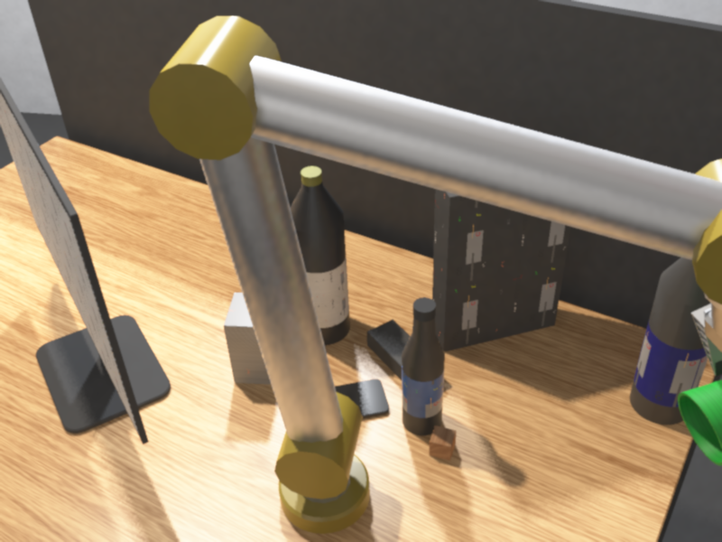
Between point (286, 438) and point (671, 208), the one lying at greater depth is point (286, 438).
In this photo, of the monitor located at (76, 351) and the bottle located at (670, 347), the more distant one is the monitor.
The camera sees the block located at (442, 443) at a depth of 4 feet.
The camera sees the box located at (493, 271) at a depth of 4 feet.
As the crow flies, the monitor located at (76, 351) to the box located at (493, 271) is 2 feet.
Point (631, 340) has a depth from the camera of 4 feet.
